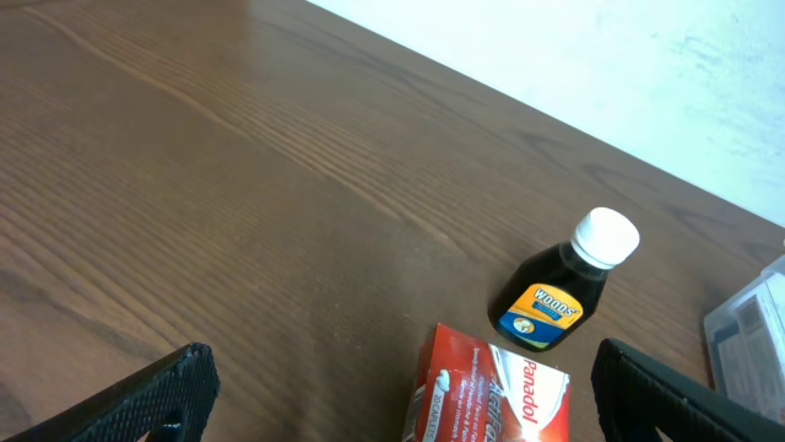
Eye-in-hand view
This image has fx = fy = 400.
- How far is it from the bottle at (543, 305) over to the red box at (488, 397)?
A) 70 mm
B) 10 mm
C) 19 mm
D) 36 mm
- A)
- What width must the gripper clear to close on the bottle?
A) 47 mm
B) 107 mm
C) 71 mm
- A)
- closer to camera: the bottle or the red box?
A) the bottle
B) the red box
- B)
